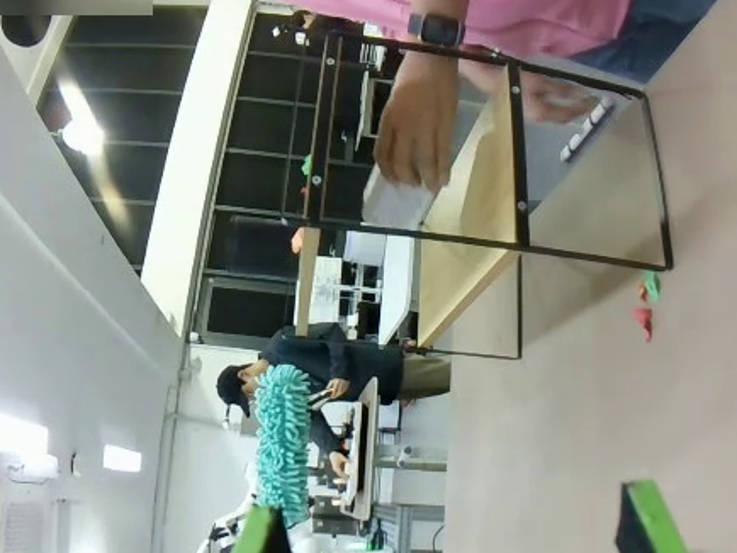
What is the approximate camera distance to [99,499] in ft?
12.141

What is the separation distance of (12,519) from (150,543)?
2453 millimetres

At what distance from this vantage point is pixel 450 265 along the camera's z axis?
68.1 cm

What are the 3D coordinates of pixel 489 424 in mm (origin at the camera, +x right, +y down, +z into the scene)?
(196, 237, 963)

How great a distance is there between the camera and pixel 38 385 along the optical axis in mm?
2865

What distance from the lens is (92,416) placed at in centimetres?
362.6

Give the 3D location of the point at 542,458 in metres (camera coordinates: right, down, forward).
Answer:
(0.221, 0.227, 0.736)

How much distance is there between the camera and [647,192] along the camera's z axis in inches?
22.23

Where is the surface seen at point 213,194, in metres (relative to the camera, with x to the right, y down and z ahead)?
(-1.356, -0.736, 5.293)

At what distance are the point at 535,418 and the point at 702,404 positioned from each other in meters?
0.349

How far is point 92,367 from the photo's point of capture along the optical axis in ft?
11.755

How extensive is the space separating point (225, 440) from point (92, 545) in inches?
65.54

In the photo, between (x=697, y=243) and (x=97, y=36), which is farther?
(x=97, y=36)

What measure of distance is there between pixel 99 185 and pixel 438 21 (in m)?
5.568

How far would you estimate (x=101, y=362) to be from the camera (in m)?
3.721

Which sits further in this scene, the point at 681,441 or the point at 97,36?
the point at 97,36

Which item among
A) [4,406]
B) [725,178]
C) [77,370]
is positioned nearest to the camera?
[725,178]

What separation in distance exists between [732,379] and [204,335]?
5.025 meters

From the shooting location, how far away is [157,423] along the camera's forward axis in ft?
16.510

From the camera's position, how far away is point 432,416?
423.8cm

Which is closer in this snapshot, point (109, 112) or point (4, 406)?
point (4, 406)

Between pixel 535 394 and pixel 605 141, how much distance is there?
13.26 inches

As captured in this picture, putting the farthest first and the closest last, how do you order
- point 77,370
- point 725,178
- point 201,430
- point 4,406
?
point 201,430 → point 77,370 → point 4,406 → point 725,178
